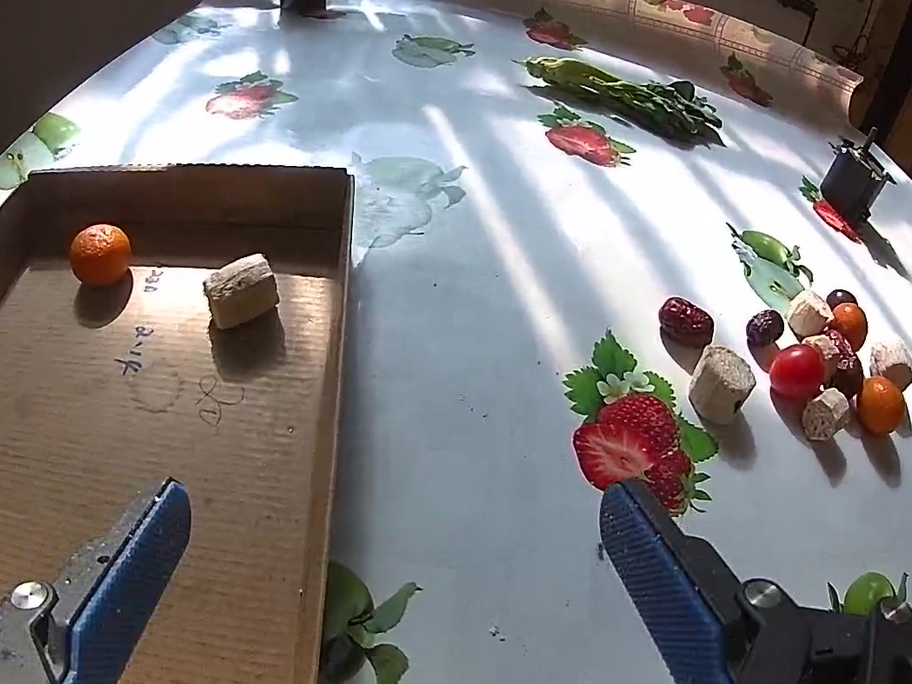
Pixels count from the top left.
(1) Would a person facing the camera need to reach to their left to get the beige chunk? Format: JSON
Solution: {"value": "no"}
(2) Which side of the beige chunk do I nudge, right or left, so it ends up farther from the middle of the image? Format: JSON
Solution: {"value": "right"}
